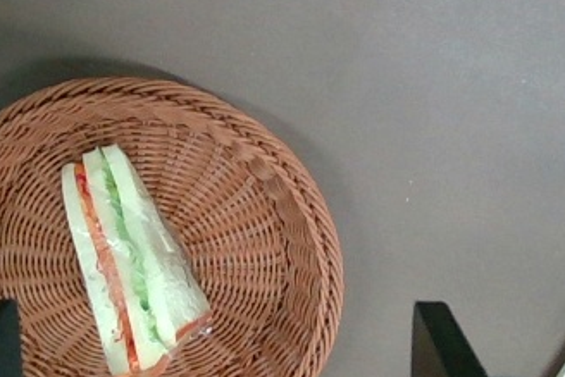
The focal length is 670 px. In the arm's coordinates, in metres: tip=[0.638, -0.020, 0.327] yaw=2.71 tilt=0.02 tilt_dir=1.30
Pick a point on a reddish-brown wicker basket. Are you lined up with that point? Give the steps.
Reddish-brown wicker basket: pixel (267, 173)
Where the gripper would land: (250, 85)
Offset right in the image ≈ 0.012 m
Offset up in the image ≈ -0.055 m
Image right, in the arm's axes = (cos(yaw), sin(yaw)) = (cos(2.71), sin(2.71)) = (-0.908, 0.418)
Image up, in the arm's axes = (-sin(yaw), cos(yaw)) = (-0.418, -0.908)
Move = offset right * image right + offset up * image up = 0.012 * (-0.908, 0.418) + (-0.055) * (-0.418, -0.908) = (0.012, 0.055) m
New position = tip + move = (0.638, -0.020) + (0.012, 0.055) = (0.650, 0.035) m
Distance to move = sqrt(0.012^2 + 0.055^2) = 0.056 m
Lined up (within 0.02 m)? 0.056 >= 0.02, so no
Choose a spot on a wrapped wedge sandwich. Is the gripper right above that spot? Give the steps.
Wrapped wedge sandwich: pixel (126, 264)
Where the gripper would land: (250, 85)
Offset right in the image ≈ -0.076 m
Offset up in the image ≈ -0.094 m
Image right, in the arm's axes = (cos(yaw), sin(yaw)) = (cos(2.71), sin(2.71)) = (-0.908, 0.418)
Image up, in the arm's axes = (-sin(yaw), cos(yaw)) = (-0.418, -0.908)
Move = offset right * image right + offset up * image up = -0.076 * (-0.908, 0.418) + (-0.094) * (-0.418, -0.908) = (0.108, 0.054) m
New position = tip + move = (0.638, -0.020) + (0.108, 0.054) = (0.746, 0.034) m
Distance to move = sqrt(0.108^2 + 0.054^2) = 0.121 m
Lined up (within 0.02 m)? 0.121 >= 0.02, so no
